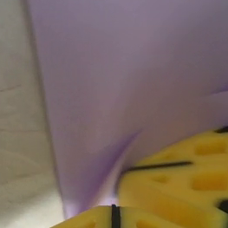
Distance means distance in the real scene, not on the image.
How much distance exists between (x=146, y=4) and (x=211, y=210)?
5.3 centimetres

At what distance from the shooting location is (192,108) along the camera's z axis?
116 millimetres

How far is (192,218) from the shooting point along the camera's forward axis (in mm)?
84

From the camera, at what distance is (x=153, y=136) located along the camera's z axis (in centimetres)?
11.2

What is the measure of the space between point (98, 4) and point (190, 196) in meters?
0.053

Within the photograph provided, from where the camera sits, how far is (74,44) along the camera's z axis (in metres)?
0.082

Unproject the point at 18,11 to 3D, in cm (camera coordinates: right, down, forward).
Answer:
(-2.0, -2.2, 7.1)

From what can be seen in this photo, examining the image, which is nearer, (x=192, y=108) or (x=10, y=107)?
(x=10, y=107)

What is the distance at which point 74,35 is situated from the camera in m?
0.081

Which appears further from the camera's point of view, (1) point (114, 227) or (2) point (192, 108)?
(2) point (192, 108)

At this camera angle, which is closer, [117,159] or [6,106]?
[6,106]

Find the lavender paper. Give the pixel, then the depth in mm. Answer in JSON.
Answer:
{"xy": [162, 18], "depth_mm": 92}

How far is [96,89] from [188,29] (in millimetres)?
33

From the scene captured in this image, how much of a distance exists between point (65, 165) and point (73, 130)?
0.45 inches

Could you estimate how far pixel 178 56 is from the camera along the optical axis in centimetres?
10.2

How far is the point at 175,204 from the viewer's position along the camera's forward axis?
0.088m

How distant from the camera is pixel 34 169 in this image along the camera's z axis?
9.2cm

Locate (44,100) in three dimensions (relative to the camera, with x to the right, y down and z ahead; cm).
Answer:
(-1.7, -0.4, 8.4)
